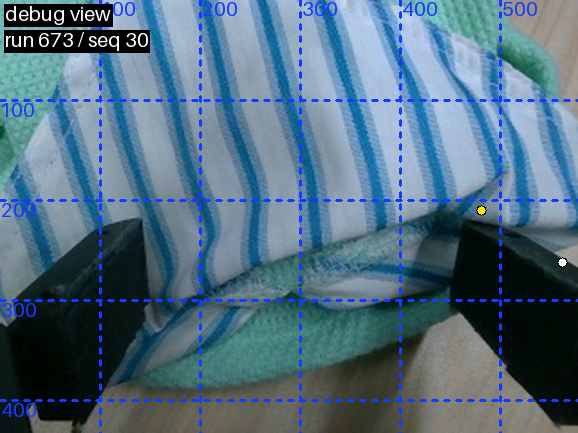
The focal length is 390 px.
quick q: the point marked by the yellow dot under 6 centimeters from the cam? no
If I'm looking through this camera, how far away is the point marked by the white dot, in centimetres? 7.1
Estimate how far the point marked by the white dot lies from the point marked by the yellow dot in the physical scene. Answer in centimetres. 1.8
